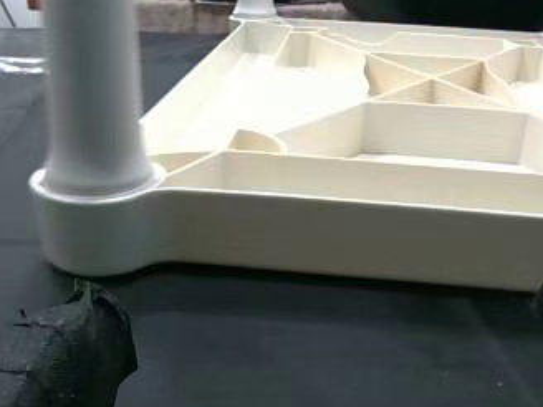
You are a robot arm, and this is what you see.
Which is at less depth: point (x=321, y=123) or point (x=244, y=366)?
(A) point (x=321, y=123)
(B) point (x=244, y=366)
=> (B) point (x=244, y=366)
Which is nearer to the camera, would you say: point (x=353, y=310) or point (x=98, y=344)?
(A) point (x=353, y=310)
(B) point (x=98, y=344)
=> (B) point (x=98, y=344)
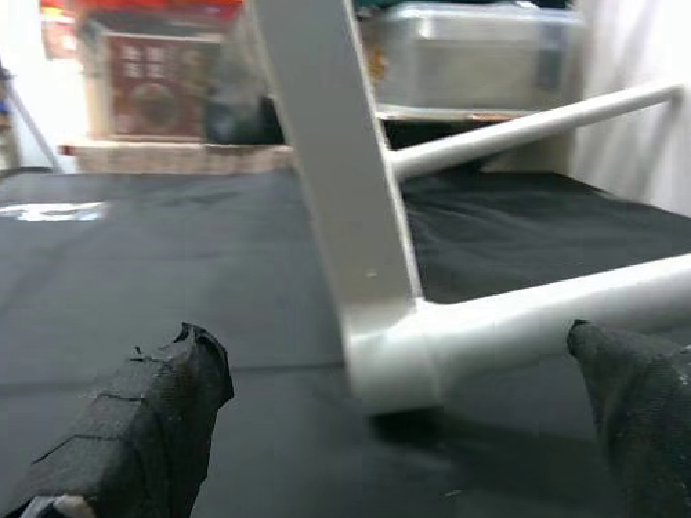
Which is at less depth: point (x=127, y=515) or point (x=82, y=152)?
(A) point (x=127, y=515)
(B) point (x=82, y=152)
=> (A) point (x=127, y=515)
Which is nearer to the camera, would you say: point (x=259, y=336) or point (x=404, y=372)?
(A) point (x=259, y=336)
(B) point (x=404, y=372)
=> (B) point (x=404, y=372)
